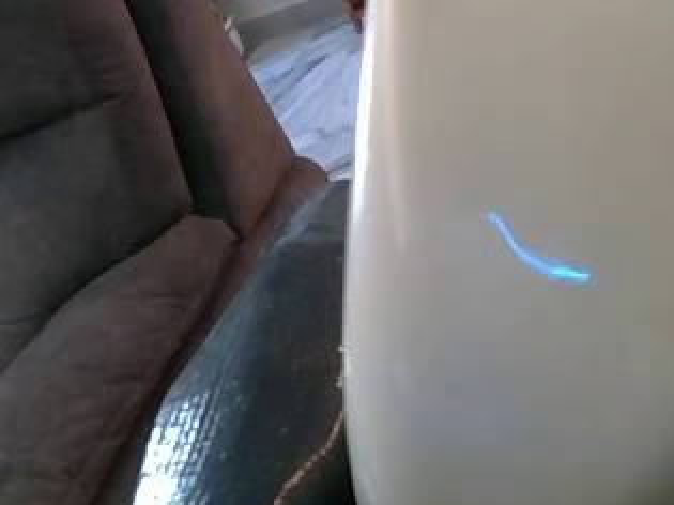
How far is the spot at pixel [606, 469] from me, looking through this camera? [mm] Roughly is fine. Its depth is about 73 mm.
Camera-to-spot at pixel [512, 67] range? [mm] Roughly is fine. 65 mm from the camera.
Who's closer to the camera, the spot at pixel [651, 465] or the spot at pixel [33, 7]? It's the spot at pixel [651, 465].
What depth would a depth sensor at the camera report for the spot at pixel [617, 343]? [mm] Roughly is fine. Around 69 mm.
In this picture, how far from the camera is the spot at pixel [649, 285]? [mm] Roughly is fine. About 66 mm.
